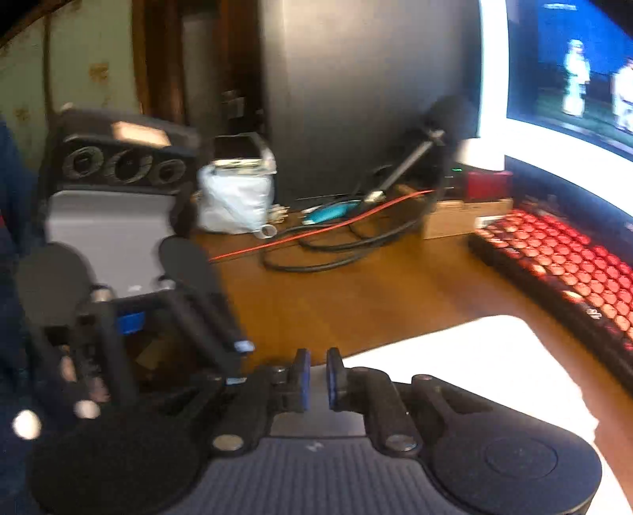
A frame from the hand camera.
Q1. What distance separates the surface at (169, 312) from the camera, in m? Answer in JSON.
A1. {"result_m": 0.140}

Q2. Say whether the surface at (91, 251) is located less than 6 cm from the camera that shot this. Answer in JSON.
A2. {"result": false}

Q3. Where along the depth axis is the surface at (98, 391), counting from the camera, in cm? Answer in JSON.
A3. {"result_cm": 8.7}

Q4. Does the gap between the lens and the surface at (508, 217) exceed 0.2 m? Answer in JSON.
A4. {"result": true}

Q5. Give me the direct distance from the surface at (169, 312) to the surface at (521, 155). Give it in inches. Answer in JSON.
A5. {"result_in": 17.6}

